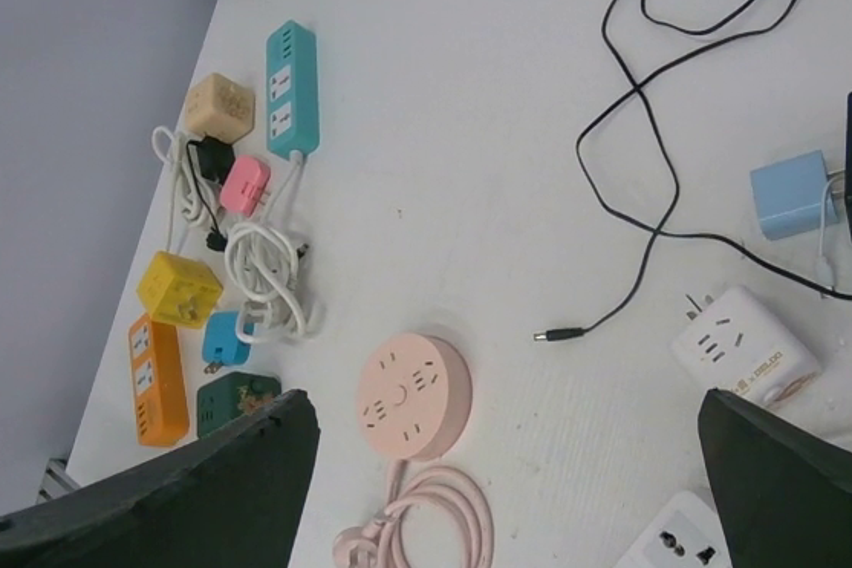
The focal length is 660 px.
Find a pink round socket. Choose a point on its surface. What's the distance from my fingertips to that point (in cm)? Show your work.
Where the fingertips would meet: pixel (510, 402), depth ≈ 14.9 cm
Pink round socket: pixel (413, 385), depth ≈ 51.1 cm
Ahead = object depth - fingertip depth = 51.1 - 14.9 = 36.2 cm
Right of the fingertips ≈ -7.8 cm
Down from the fingertips ≈ 3.0 cm
Distance = sqrt(ahead^2 + right^2 + down^2) = sqrt(36.2^2 + (-7.8)^2 + 3.0^2) = 37.2 cm
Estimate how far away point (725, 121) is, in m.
0.441
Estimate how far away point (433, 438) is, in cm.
49.3
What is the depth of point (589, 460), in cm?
44.6
